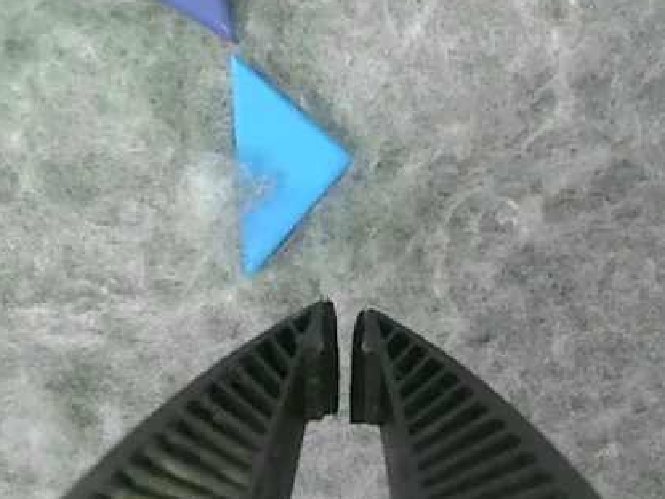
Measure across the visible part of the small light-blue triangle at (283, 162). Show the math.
Physical size ~ 2.4 cm
Endpoints: (240, 166), (350, 158)
Apparent size = sqrt((350 - 240)**2 + (166 - 158)**2) = 110 px
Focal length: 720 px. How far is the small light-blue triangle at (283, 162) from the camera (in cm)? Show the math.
Distance = focal length * physical size / apparent size = 720 * 2.4 / 110 = 15.7 cm
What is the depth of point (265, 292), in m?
0.16
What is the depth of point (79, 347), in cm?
16.2
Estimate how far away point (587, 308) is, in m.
0.16
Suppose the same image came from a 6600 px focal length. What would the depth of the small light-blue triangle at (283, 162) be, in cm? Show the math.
Distance = focal length * physical size / apparent size = 6600 * 2.4 / 110 = 144.0 cm
